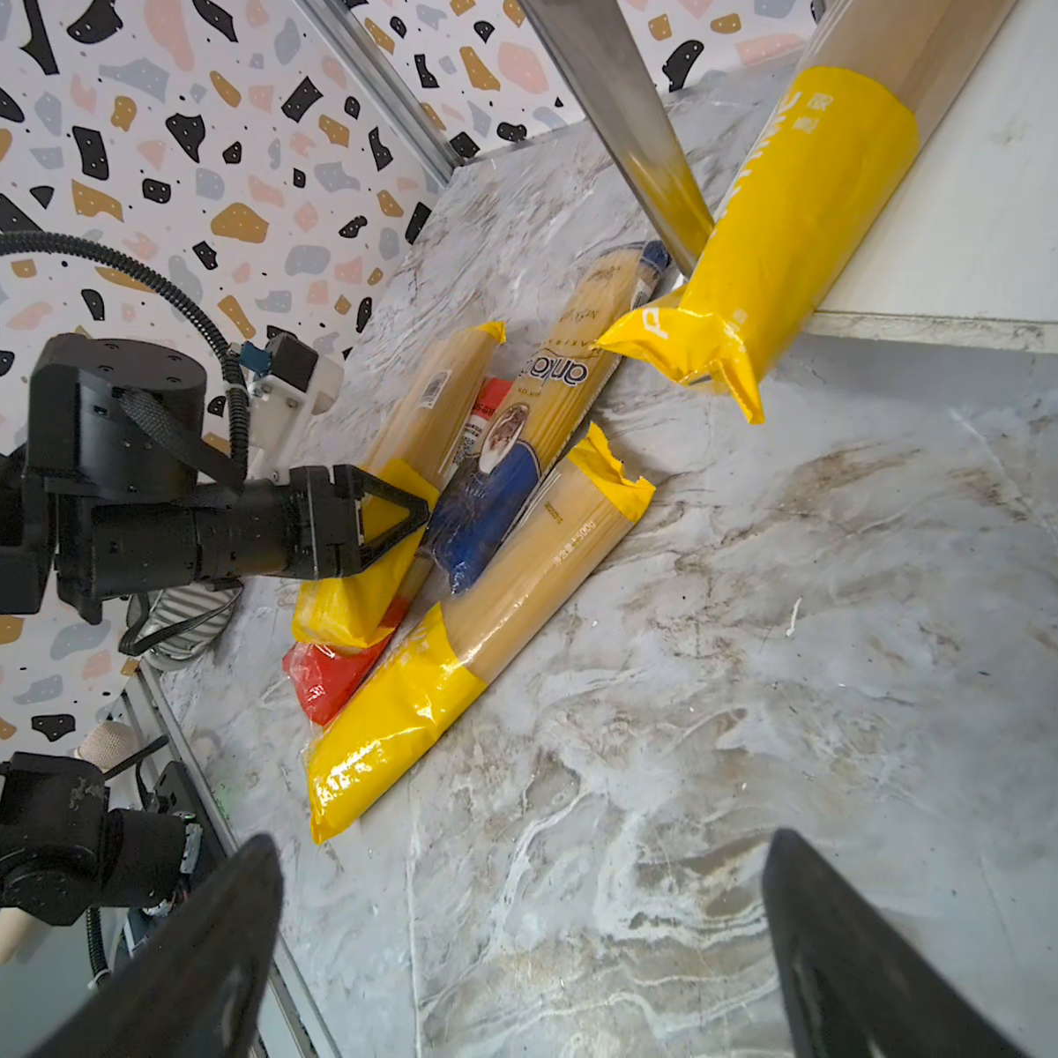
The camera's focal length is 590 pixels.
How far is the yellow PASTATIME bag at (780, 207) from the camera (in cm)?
24.4
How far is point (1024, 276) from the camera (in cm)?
22.2
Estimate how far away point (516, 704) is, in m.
0.361
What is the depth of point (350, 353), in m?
0.738
